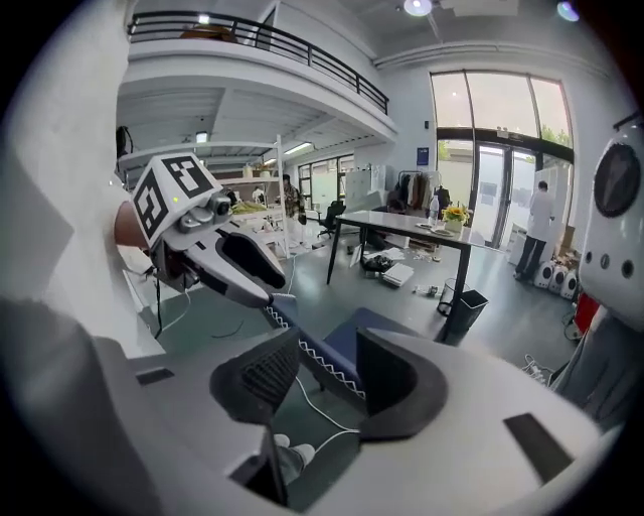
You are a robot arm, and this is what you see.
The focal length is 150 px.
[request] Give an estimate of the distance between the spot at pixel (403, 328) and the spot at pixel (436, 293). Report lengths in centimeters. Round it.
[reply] approx. 118 cm
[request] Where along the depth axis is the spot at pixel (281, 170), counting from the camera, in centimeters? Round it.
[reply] approx. 177 cm
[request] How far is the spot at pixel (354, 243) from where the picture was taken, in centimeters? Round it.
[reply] approx. 297 cm
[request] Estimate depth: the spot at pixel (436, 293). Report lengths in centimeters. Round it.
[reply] approx. 139 cm
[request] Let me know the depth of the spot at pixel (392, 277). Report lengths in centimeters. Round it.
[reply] approx. 158 cm
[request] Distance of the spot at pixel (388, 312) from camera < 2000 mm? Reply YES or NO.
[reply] YES
